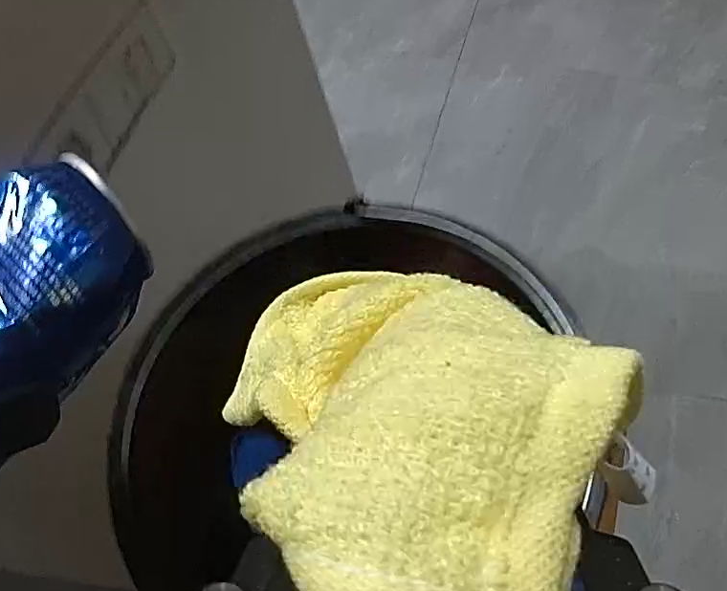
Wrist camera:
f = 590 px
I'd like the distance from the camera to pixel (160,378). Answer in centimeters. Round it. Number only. 30
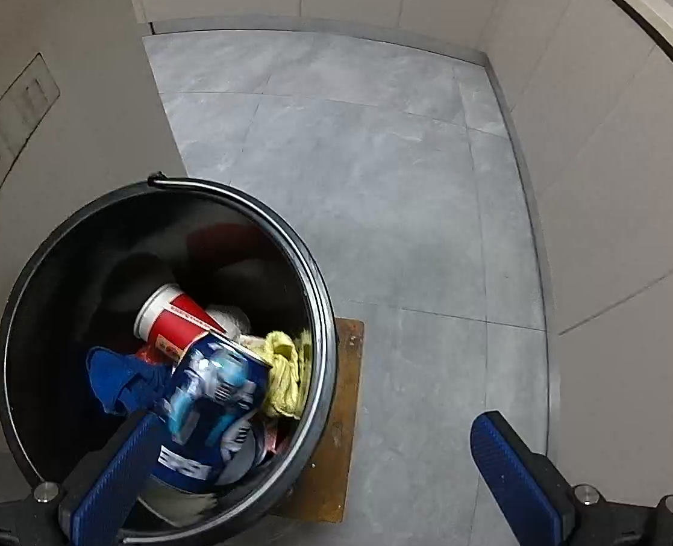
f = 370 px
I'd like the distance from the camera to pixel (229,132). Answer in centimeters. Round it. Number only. 114
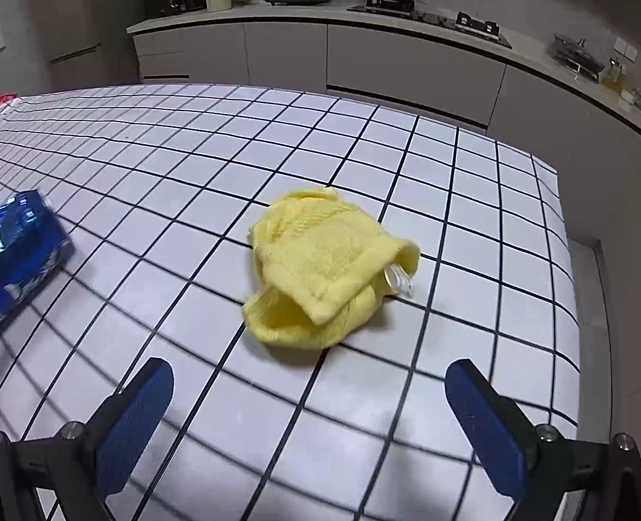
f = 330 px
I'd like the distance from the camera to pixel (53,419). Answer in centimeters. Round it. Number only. 12
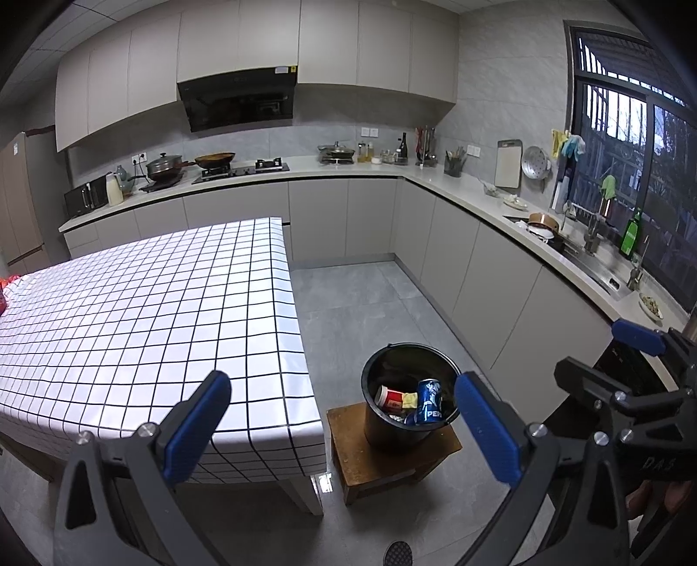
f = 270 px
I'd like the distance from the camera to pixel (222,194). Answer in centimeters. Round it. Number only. 159
